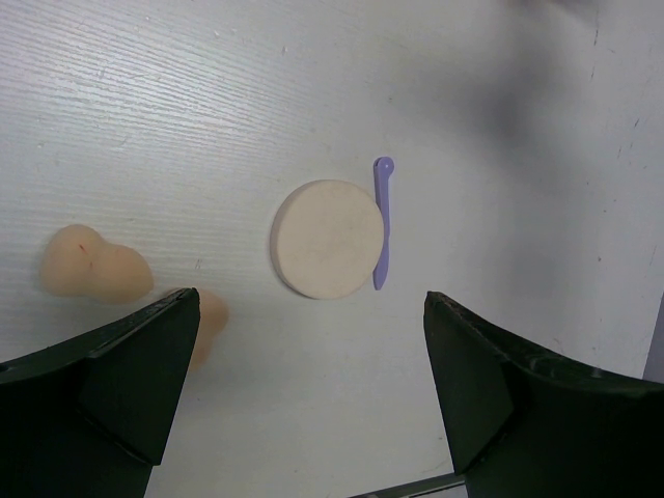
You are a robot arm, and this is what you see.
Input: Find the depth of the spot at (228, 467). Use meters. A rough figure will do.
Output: 0.30 m.
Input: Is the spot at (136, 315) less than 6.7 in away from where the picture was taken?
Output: Yep.
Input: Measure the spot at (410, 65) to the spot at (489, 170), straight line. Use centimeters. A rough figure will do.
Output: 12 cm.
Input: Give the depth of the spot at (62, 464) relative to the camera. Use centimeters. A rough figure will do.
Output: 8 cm.
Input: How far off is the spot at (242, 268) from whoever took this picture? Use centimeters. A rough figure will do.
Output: 28 cm.
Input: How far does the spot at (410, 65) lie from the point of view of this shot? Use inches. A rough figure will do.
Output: 12 in.
